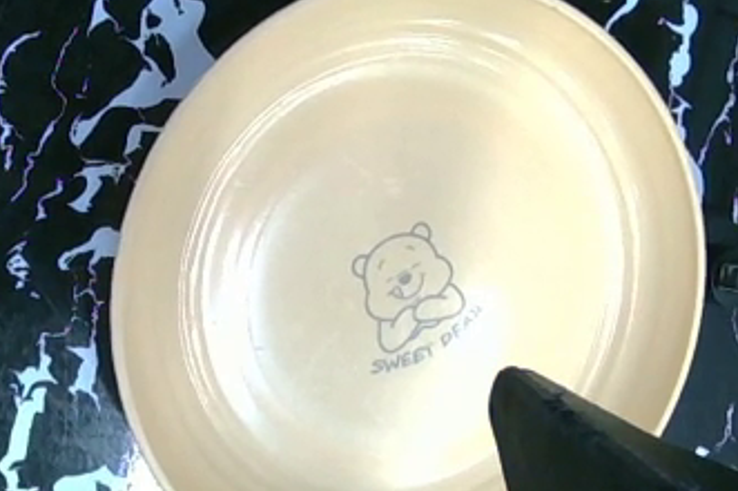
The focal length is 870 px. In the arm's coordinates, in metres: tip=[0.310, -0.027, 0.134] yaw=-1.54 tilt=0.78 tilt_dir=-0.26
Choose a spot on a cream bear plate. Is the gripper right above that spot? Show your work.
Cream bear plate: pixel (422, 188)
Where the gripper would land: (145, 297)
Gap right in the picture ≈ 0.093 m
Gap up in the picture ≈ 0.031 m
Picture right, in the arm's axes = (cos(yaw), sin(yaw)) = (cos(-1.54), sin(-1.54)) = (0.031, -1.000)
Picture up, in the arm's axes = (-sin(yaw), cos(yaw)) = (1.000, 0.031)
Move = gap right × picture right + gap up × picture up = 0.093 × (0.031, -1.000) + 0.031 × (1.000, 0.031) = (0.034, -0.092) m
New position = tip + move = (0.310, -0.027) + (0.034, -0.092) = (0.344, -0.119) m
Distance to move = √(0.034² + (-0.092)²) = 0.098 m
Lined up (within 0.02 m)? 0.098 ≥ 0.02, so no
